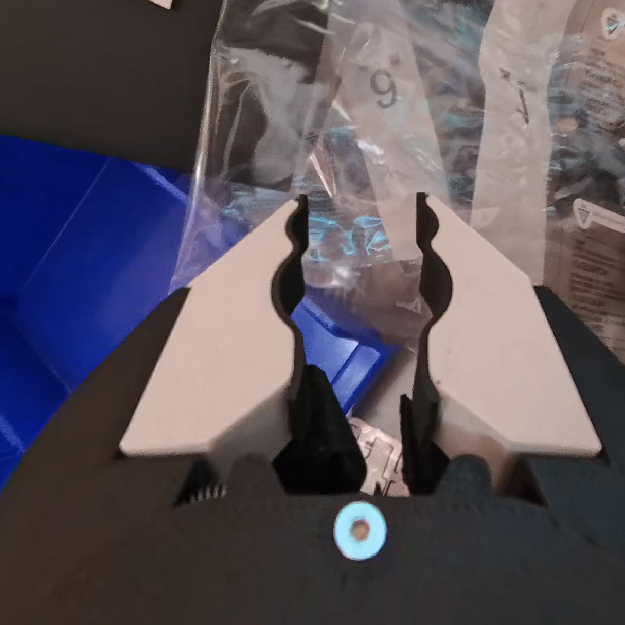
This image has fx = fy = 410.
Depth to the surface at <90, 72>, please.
roughly 16.6 centimeters
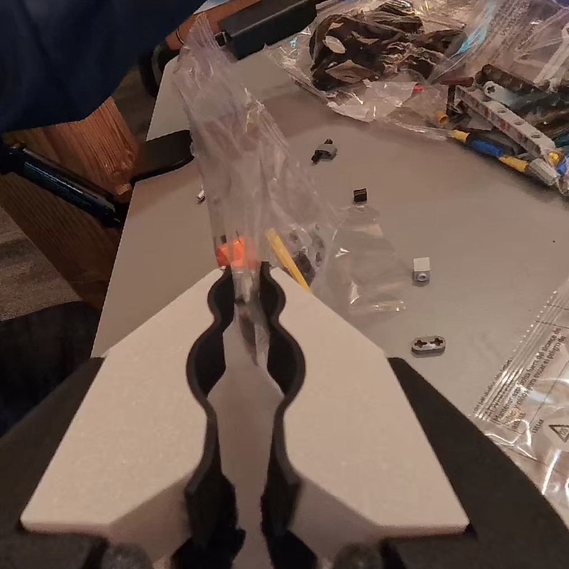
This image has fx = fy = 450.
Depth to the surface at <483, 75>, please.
roughly 31.2 centimeters
